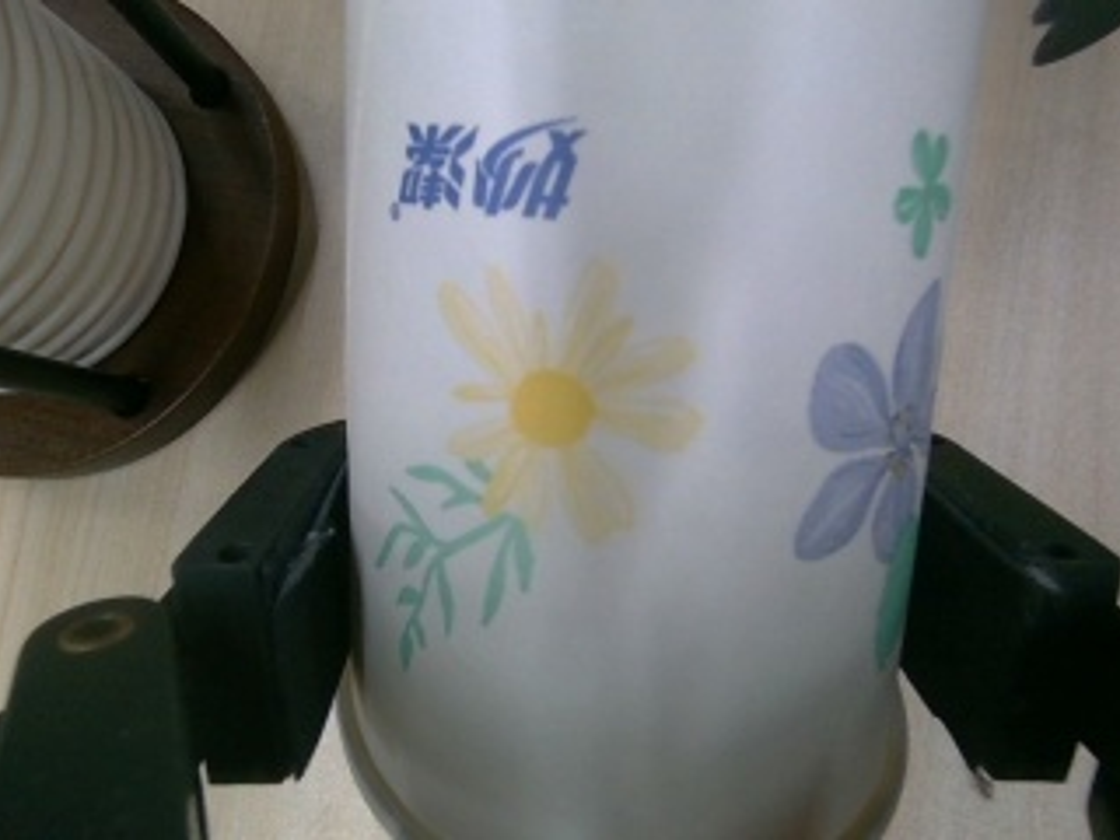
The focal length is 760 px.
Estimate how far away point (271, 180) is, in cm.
15.1
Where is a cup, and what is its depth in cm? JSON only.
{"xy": [656, 176], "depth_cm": 4.6}
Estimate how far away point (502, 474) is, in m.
0.055
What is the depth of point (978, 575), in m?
0.064
